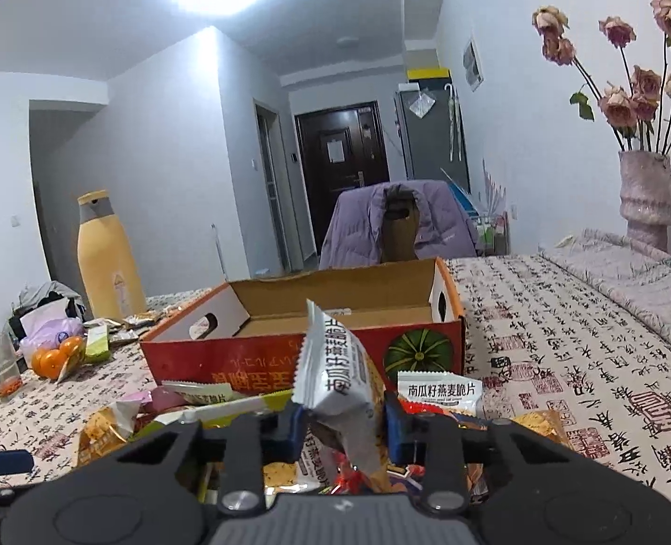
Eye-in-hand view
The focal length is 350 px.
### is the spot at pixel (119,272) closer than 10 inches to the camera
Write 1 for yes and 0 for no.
0

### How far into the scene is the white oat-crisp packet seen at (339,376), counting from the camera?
The white oat-crisp packet seen at (339,376) sits about 4.1 inches away.

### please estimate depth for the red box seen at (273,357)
I'd say 11.7 inches.

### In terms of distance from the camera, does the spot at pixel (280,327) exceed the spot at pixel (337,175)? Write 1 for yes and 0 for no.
0

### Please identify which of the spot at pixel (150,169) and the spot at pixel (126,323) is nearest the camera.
Closer: the spot at pixel (126,323)

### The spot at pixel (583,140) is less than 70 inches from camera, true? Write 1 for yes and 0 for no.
1

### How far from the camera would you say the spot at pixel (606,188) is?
It's about 31.8 inches away.

